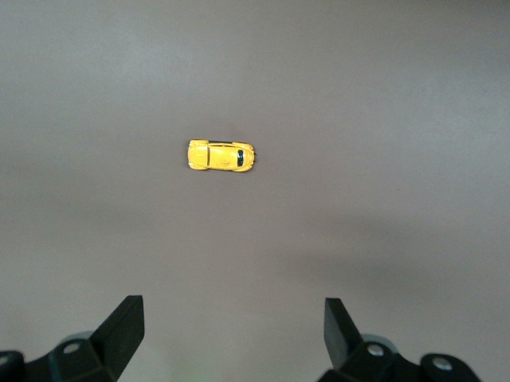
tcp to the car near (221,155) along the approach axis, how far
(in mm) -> The forward offset of the car near (221,155) from the gripper's fingertips along the gripper's pointing direction is 324 millimetres.
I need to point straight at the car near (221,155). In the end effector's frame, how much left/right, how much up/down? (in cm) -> In the tool frame, pointing the fingers straight at the car near (221,155) calls for a shift of 4.0 centimetres to the left and 7.9 centimetres up.
